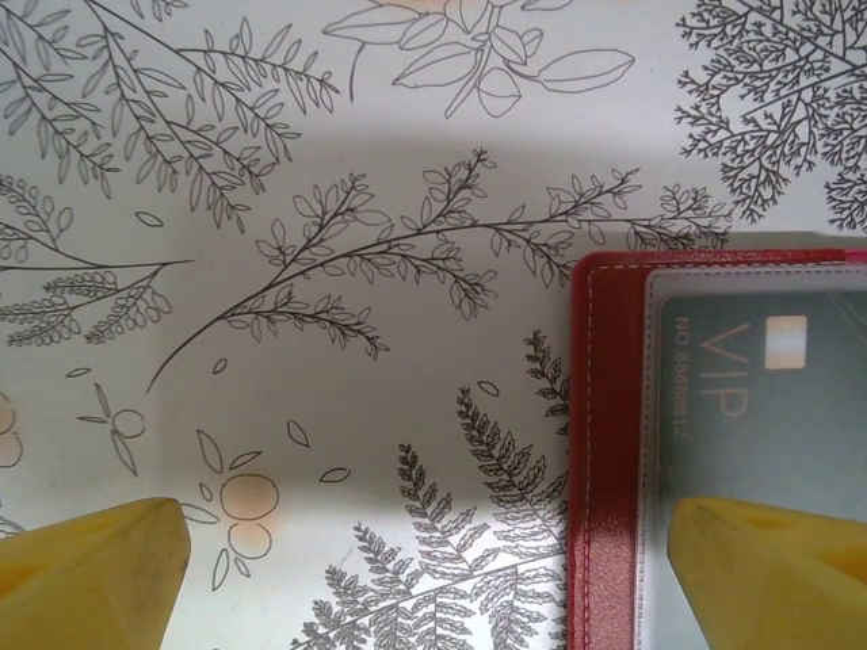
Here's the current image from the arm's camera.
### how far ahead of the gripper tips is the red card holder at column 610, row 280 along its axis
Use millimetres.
about 31 mm

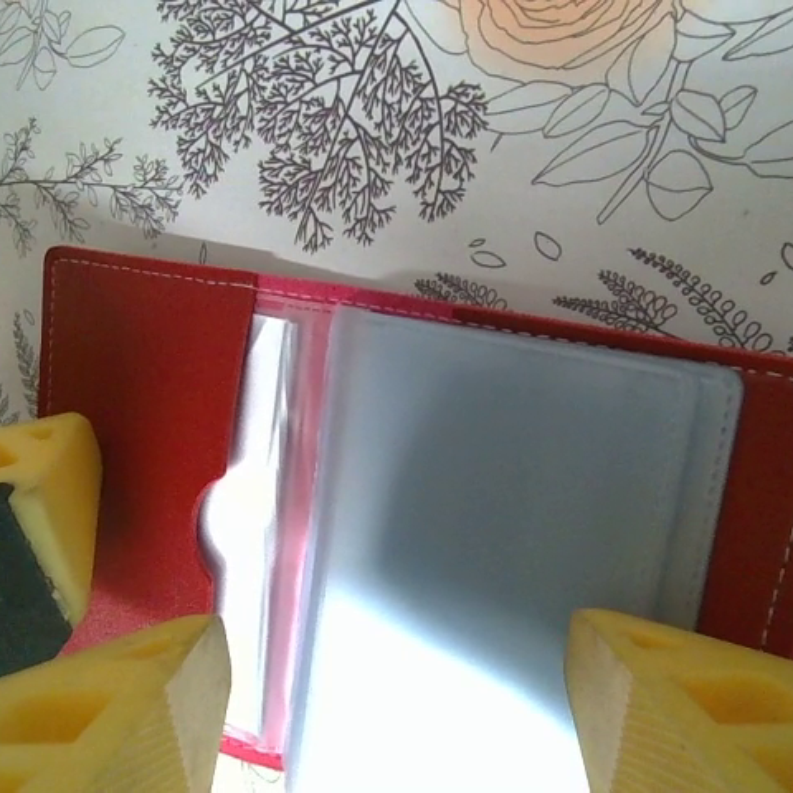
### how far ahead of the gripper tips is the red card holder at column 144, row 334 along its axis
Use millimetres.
about 61 mm

